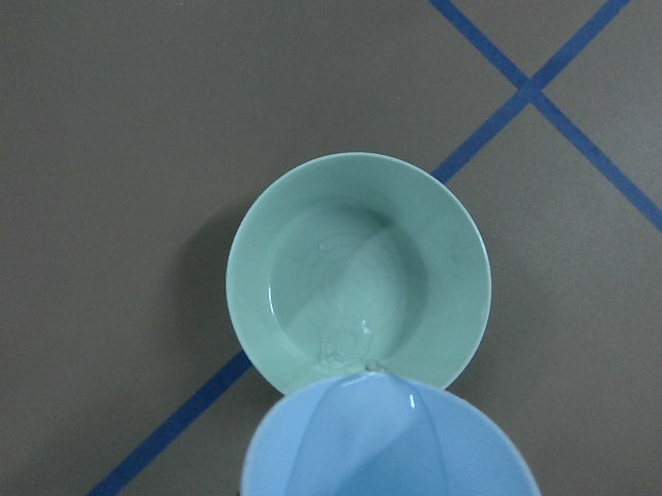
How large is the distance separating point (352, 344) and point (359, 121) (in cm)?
12.5

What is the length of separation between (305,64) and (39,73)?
0.145 meters

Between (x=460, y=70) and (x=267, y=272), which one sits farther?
(x=460, y=70)

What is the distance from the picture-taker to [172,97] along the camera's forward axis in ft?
0.867

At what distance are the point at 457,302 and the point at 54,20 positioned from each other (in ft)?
0.876

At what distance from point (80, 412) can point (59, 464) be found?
26 mm

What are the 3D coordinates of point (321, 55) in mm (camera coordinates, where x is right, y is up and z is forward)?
(-6, 110, 275)

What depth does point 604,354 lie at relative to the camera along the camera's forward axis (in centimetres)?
26.6

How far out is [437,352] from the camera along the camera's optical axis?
0.761 feet

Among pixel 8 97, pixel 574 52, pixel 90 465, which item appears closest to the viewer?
pixel 90 465

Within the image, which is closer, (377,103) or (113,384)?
(113,384)

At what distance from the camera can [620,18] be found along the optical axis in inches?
11.64

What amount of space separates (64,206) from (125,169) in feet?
0.118

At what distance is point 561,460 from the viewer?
0.841 ft

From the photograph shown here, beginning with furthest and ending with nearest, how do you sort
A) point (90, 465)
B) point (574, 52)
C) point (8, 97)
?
point (574, 52), point (8, 97), point (90, 465)

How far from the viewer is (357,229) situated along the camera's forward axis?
0.252 meters

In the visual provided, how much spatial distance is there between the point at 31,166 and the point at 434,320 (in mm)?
225

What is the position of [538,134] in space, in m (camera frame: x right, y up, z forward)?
(0.122, 0.066, 0.280)

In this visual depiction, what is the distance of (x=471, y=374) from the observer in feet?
0.847

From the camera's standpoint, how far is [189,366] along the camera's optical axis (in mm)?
245

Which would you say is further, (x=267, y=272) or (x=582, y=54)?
(x=582, y=54)

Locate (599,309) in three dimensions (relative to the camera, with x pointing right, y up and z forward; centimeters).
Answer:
(15.2, -3.6, 26.9)

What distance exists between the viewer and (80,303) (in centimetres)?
24.4
